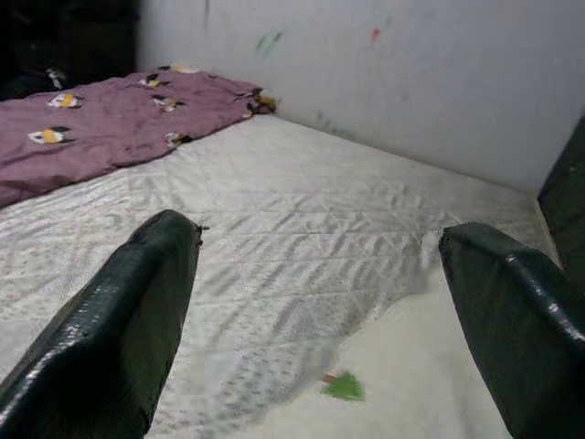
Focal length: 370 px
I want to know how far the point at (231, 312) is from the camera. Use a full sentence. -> The estimated depth of the point at (231, 312) from the camera is 61.2 cm.
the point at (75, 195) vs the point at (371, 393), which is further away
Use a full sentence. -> Of the two, the point at (75, 195) and the point at (371, 393), the farther is the point at (75, 195).
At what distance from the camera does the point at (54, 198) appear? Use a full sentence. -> The camera is separated from the point at (54, 198) by 80.6 cm.
